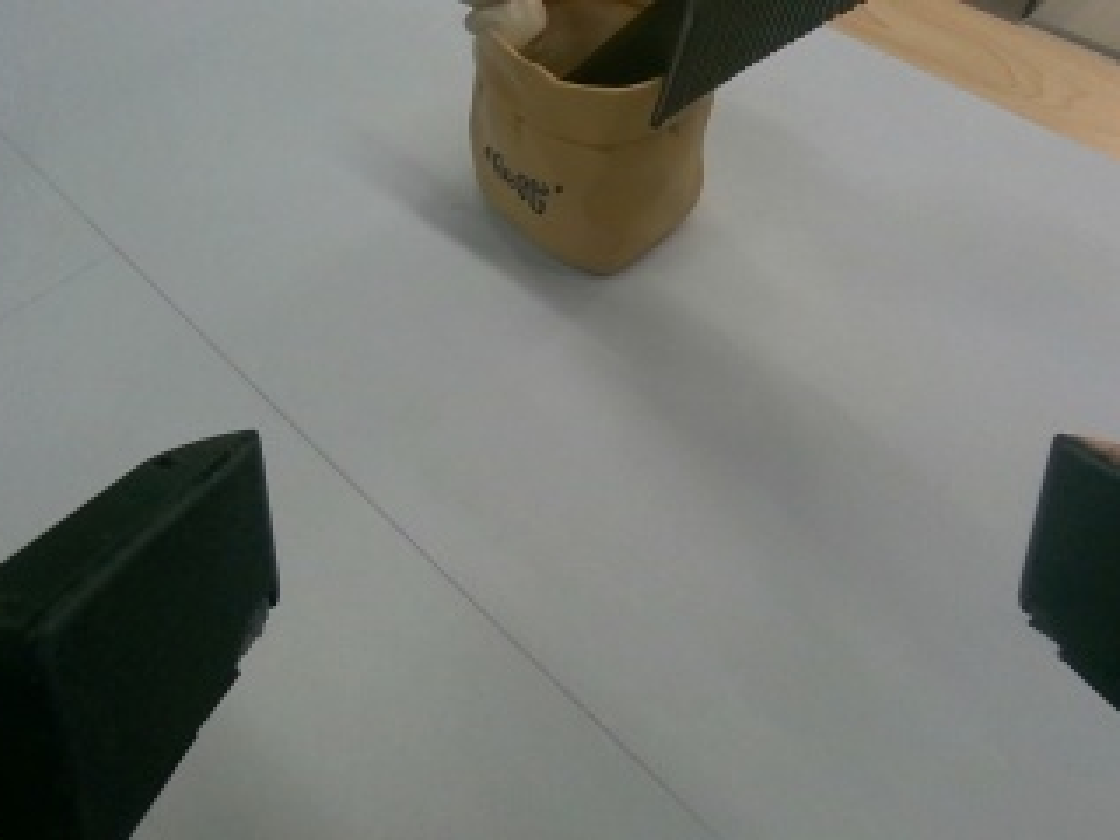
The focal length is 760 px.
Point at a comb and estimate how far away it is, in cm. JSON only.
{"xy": [694, 43], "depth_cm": 18.1}
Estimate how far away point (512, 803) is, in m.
0.188
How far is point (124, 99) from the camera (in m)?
0.331
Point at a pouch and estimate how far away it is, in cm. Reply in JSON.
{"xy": [589, 176], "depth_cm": 23.6}
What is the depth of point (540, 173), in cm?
24.3
